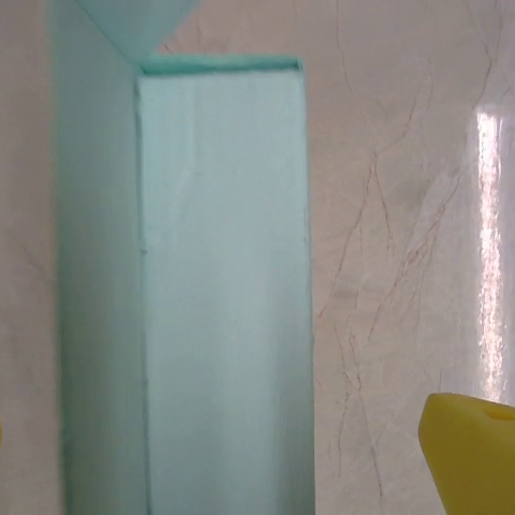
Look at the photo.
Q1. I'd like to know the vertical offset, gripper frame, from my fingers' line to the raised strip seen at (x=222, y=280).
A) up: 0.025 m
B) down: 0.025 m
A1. A) up: 0.025 m

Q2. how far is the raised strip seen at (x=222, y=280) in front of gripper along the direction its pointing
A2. 0.017 m.

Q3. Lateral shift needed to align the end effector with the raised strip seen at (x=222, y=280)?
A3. Right: 0.003 m.

